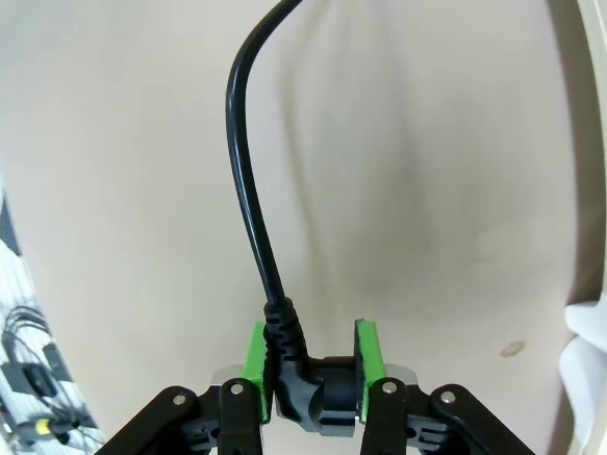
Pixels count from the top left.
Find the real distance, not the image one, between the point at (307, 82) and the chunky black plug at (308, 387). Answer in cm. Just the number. 15
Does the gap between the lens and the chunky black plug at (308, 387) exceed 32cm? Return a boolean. False
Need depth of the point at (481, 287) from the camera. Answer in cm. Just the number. 20
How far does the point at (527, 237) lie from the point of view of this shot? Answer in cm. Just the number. 19
